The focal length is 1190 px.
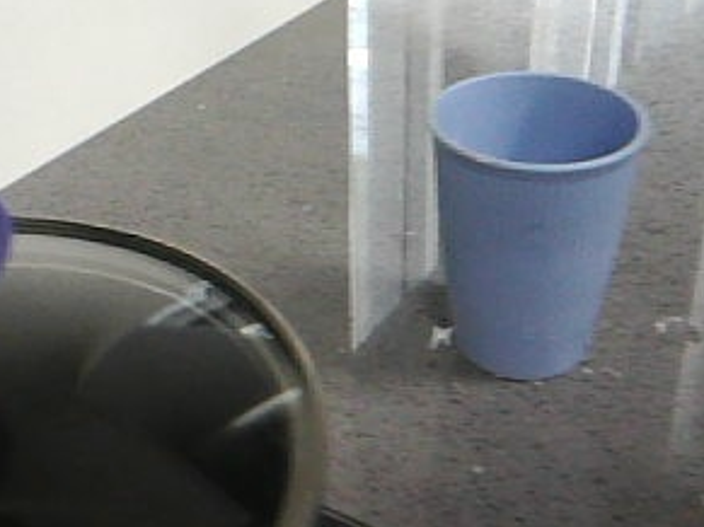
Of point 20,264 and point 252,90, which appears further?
point 252,90

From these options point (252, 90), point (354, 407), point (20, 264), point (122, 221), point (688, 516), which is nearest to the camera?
point (20, 264)

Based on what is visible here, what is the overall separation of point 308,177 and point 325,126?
0.054m

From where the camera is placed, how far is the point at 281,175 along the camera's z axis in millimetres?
627

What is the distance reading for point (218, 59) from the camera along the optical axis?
0.753 metres

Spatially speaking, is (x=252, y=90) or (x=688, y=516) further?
(x=252, y=90)

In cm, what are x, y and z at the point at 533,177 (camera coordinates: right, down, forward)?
(6.5, -3.1, 42.6)

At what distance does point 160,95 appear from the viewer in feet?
2.330

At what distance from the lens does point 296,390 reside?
0.252m

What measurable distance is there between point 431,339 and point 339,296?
0.052 meters

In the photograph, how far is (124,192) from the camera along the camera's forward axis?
0.608 m

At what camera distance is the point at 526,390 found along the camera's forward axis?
48.4 centimetres

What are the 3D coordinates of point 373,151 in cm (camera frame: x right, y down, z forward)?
(1.2, -6.2, 65.0)

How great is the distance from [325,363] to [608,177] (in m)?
0.146

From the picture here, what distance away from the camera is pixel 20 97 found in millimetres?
607

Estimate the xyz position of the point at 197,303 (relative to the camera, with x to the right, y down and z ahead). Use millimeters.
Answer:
(-36, 9, 280)

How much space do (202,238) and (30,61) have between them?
13.2 centimetres

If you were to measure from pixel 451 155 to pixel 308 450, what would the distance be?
0.223 metres

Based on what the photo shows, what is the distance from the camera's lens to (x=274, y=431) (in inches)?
9.57

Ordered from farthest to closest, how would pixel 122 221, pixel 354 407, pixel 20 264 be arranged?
pixel 122 221 → pixel 354 407 → pixel 20 264

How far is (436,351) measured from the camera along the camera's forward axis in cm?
50.5

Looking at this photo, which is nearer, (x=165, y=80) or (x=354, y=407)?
(x=354, y=407)

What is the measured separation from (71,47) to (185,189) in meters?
0.101
